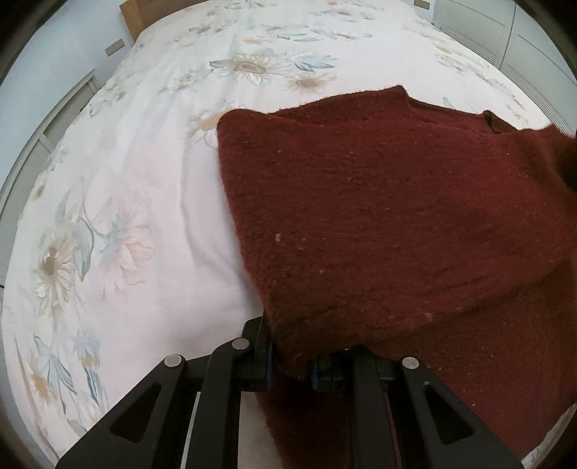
From this vantage point, how far off is the point at column 357, row 160 (inches)? Round it. Format: JSON
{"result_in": 5}
What's the range from the camera to the point at column 246, row 107 (inches)? Round it. Format: JSON
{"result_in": 8}
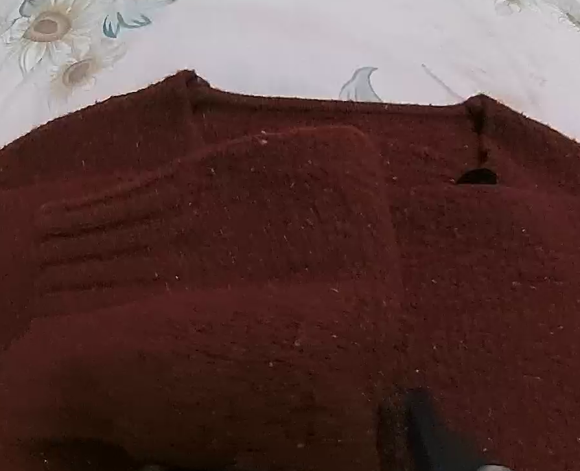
From this vantage point, how far off is the point at column 481, row 32 (inches)? Round it. Format: JSON
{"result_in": 11}
What's the range from the camera to the point at column 429, row 258 (inches)? Round it. Format: JSON
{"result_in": 7}
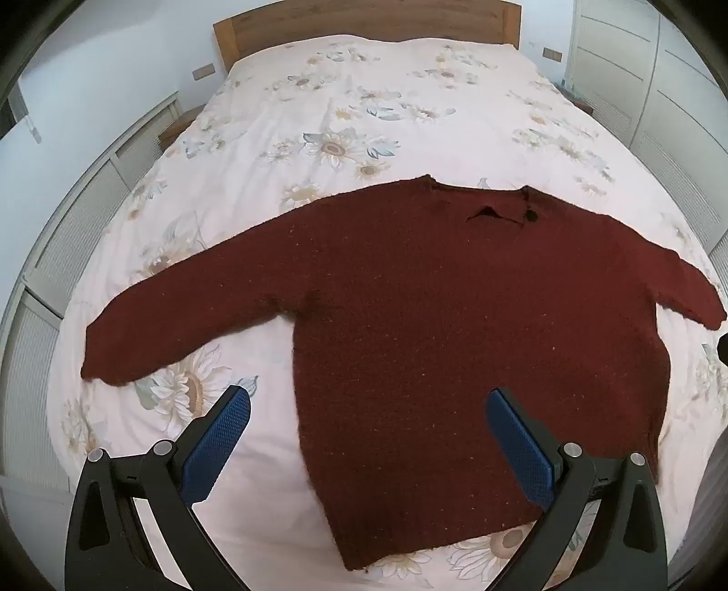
From this vantage point, how far off is the point at column 553, row 428 (inches)? Round it. Format: JSON
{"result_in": 8}
What's the range from the camera to the point at column 451, row 187 (inches)? Round it. Format: JSON
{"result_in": 15}
